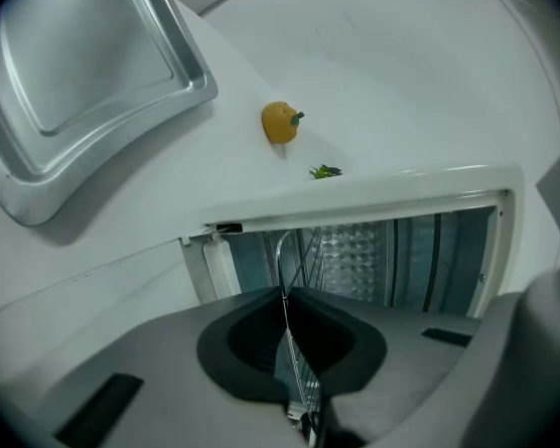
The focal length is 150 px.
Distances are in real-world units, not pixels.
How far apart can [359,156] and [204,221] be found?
38.9 centimetres

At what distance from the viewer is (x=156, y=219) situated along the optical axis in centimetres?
10.3

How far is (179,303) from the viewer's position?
10.8 cm

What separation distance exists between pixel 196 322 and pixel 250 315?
0.027 m

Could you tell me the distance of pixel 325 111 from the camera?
0.339m

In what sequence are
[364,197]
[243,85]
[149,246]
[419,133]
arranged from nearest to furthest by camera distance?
[364,197], [149,246], [243,85], [419,133]

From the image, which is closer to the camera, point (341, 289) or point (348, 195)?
point (348, 195)

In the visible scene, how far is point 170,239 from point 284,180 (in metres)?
0.312

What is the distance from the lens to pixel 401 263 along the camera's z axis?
24.2cm

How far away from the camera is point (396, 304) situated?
10.34 inches

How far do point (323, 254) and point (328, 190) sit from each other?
296 millimetres

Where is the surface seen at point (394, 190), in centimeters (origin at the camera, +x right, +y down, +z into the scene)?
(5.8, -1.6, 6.5)

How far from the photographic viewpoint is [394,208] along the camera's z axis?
0.071 meters

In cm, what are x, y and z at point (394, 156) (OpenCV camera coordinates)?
(29.3, -17.0, 31.1)

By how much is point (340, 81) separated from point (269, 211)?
1.531ft

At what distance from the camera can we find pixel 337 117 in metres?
0.334

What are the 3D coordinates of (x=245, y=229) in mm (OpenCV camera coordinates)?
(-26, 4, 113)

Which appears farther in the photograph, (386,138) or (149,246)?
(386,138)

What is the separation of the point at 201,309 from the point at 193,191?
0.111 metres

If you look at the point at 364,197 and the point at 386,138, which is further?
the point at 386,138

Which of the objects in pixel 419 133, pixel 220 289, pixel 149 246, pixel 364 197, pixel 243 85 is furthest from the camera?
pixel 419 133

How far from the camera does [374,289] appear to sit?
324 mm

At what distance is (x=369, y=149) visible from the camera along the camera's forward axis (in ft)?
1.084
